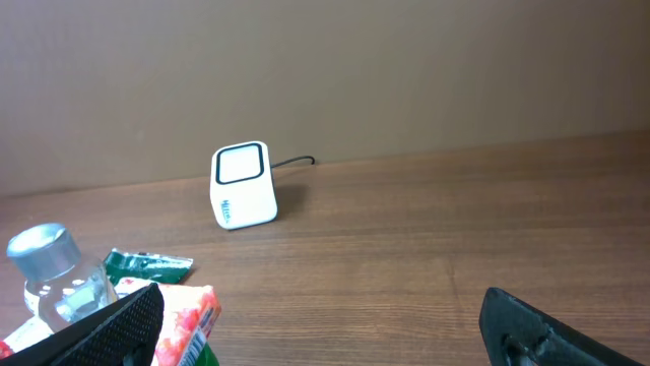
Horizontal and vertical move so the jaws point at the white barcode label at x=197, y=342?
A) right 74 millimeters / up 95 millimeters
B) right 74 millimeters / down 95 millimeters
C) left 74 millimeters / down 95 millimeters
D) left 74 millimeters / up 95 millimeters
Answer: C
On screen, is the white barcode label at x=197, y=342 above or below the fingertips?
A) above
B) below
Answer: B
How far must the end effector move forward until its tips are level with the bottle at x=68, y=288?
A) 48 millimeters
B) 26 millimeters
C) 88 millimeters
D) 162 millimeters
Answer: C
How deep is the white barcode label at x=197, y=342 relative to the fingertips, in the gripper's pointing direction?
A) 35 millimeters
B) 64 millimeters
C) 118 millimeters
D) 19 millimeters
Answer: B
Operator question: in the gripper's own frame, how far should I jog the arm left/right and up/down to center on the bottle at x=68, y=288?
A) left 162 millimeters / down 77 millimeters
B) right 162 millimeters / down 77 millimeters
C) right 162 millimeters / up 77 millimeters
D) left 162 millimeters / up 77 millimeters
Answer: A
